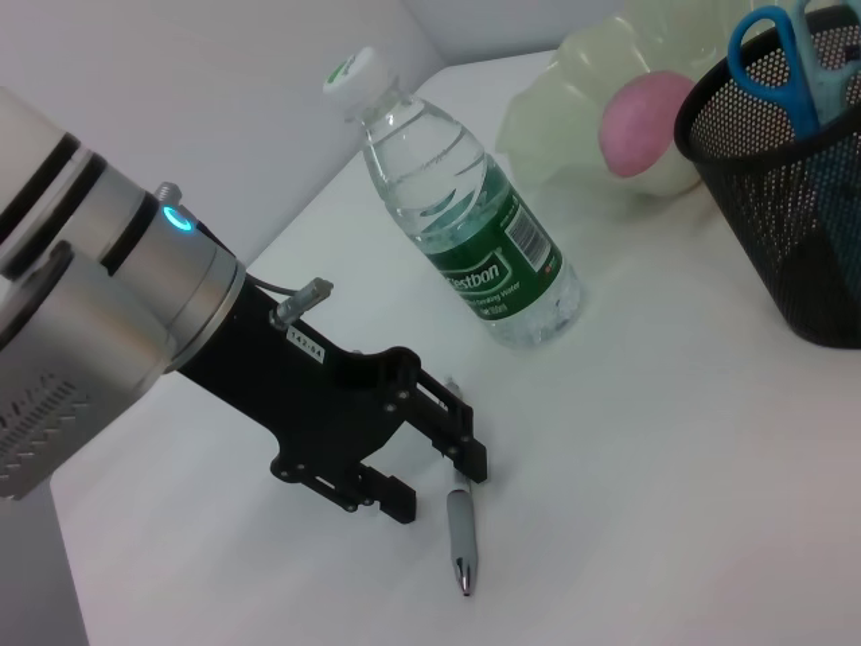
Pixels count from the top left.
If you measured straight from the bottle at (444,189) to the pen holder at (787,194) with a ruler, what would you get?
Options: 0.167 meters | 0.284 meters | 0.098 meters | 0.483 meters

0.167 meters

From the camera, how far is the grey pen at (462,510)?
Options: 0.064 meters | 0.395 meters | 0.117 meters | 0.215 meters

0.395 meters

Camera distance of the pen holder?
Options: 0.465 meters | 0.279 meters

0.279 meters

Width of the bottle greater than 0.1 meters?
Options: Yes | No

No

Please, the length of the bottle?
Options: 0.113 meters | 0.180 meters

0.180 meters

